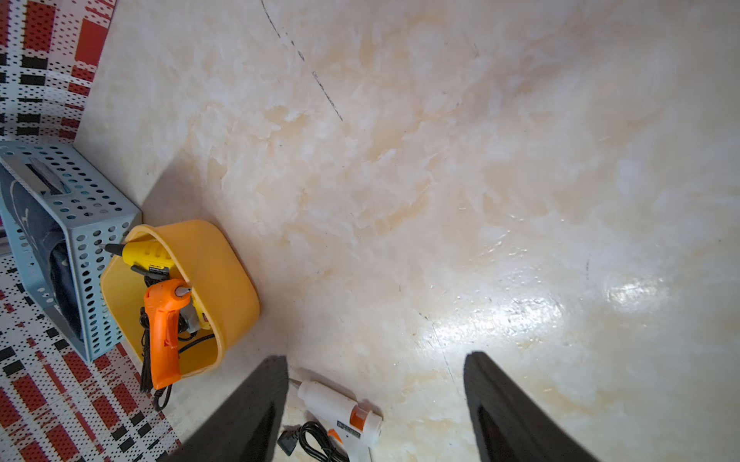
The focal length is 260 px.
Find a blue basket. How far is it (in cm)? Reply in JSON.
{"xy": [93, 212], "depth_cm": 34.1}
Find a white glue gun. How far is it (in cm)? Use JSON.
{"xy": [353, 426], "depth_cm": 28.3}
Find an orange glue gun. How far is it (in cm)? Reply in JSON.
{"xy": [168, 295], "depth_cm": 26.2}
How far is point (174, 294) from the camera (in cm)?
26.1
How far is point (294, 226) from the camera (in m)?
0.266
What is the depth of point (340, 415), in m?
0.291
